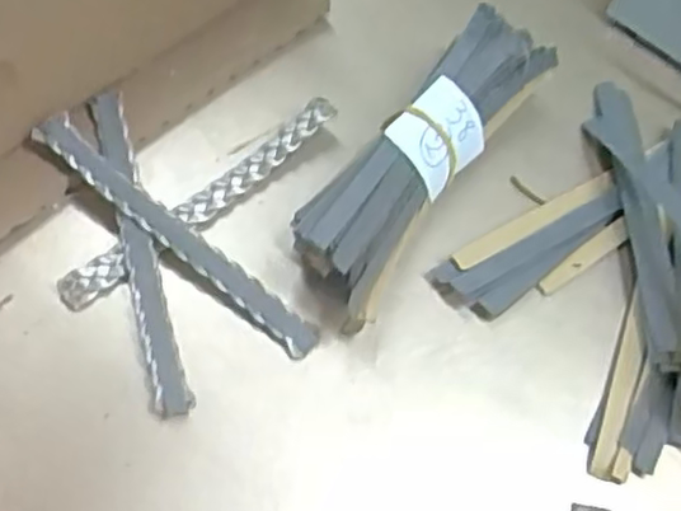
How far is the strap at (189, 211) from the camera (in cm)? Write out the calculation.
Edge pixels: (61, 302), (334, 108)
Physical span ~ 13.4 cm
Span in pixels = sqrt((334 - 61)**2 + (302 - 108)**2) = 335 px
Focal length ~ 840 px
Depth = focal length * physical span / span in pixels = 840 * 13.4 / 335 = 33.6 cm
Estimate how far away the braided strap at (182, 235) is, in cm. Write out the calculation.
Edge pixels: (43, 121), (311, 348)
Physical span ~ 13.6 cm
Span in pixels = sqrt((311 - 43)**2 + (348 - 121)**2) = 351 px
Depth = focal length * physical span / span in pixels = 840 * 13.6 / 351 = 32.5 cm
